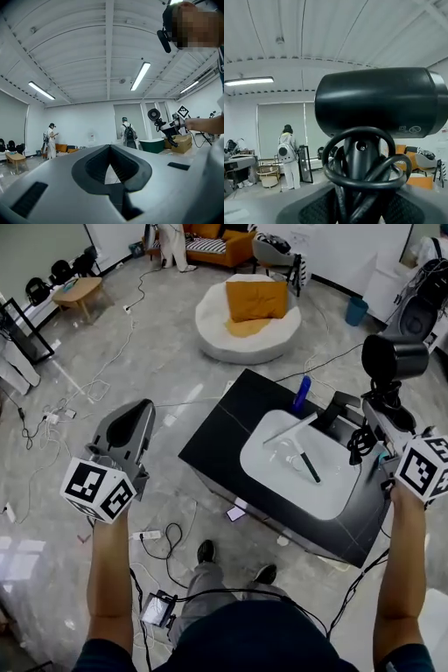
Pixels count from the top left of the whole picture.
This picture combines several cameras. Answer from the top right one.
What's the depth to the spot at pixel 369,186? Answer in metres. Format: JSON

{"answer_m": 0.059}

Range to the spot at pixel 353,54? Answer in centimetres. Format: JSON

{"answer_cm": 225.4}

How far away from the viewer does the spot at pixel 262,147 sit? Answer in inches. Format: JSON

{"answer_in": 149.0}

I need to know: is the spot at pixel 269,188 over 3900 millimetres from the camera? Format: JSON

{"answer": false}

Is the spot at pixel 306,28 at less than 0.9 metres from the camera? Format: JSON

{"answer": false}

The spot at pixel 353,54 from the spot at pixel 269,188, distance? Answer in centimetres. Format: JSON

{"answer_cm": 392.5}

